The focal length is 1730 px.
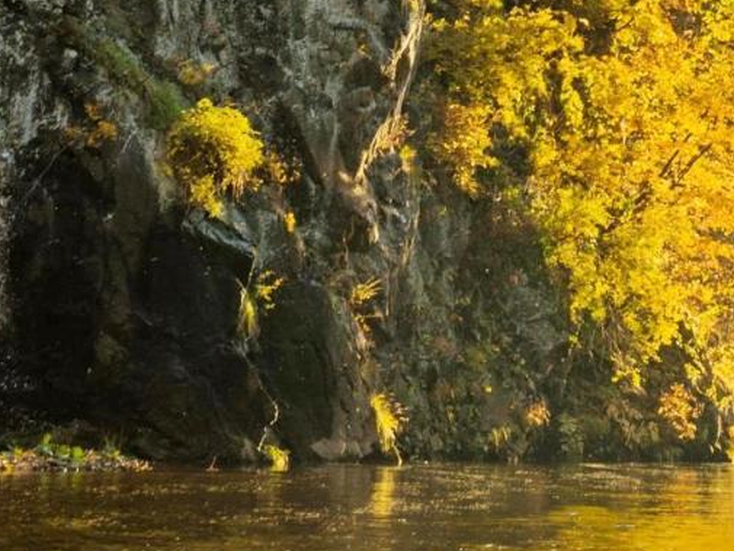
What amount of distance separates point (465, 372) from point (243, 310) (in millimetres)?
7599

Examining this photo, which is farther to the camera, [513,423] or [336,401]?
[513,423]

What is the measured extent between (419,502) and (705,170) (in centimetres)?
1496

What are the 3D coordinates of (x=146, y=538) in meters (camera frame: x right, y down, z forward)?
(-1.78, 2.11, 14.23)

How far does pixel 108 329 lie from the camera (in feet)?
71.3

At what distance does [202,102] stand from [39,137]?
2371mm

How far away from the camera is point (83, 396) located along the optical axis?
70.9ft

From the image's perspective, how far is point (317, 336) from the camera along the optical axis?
24.4 metres

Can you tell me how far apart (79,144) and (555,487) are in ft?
25.5

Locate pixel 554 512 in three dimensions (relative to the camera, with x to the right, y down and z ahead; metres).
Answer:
(2.05, 2.58, 19.19)

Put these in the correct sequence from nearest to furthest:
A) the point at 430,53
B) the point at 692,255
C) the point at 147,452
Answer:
1. the point at 147,452
2. the point at 430,53
3. the point at 692,255

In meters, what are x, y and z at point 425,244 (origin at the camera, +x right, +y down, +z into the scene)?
(0.98, -0.52, 29.30)

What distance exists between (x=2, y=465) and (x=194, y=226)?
13.9 feet

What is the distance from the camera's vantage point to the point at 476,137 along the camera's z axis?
29730mm

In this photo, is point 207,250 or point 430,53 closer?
point 207,250

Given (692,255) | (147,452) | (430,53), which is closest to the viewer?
(147,452)

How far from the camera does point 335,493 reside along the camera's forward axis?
19.6 metres

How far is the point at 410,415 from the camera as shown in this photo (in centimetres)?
2801

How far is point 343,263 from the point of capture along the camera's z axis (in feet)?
84.7

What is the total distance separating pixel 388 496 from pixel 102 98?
247 inches

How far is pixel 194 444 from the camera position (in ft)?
73.4

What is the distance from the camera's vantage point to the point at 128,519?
15528 mm

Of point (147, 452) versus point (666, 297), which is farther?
point (666, 297)
